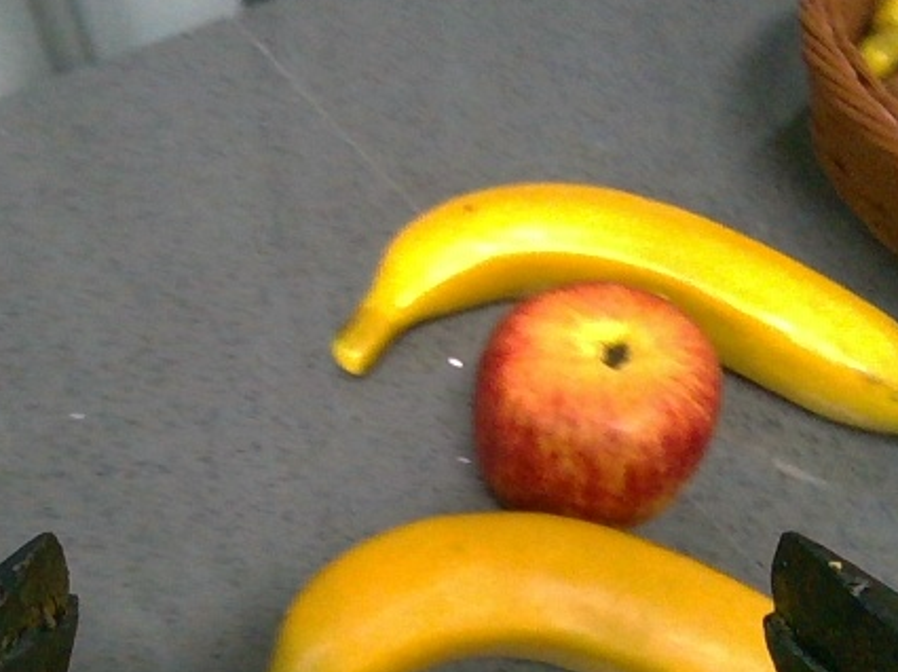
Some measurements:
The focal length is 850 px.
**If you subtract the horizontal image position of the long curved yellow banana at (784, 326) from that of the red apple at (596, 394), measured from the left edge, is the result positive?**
No.

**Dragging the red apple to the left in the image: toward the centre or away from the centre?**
Toward the centre.

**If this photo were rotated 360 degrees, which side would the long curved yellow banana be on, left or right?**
Right.

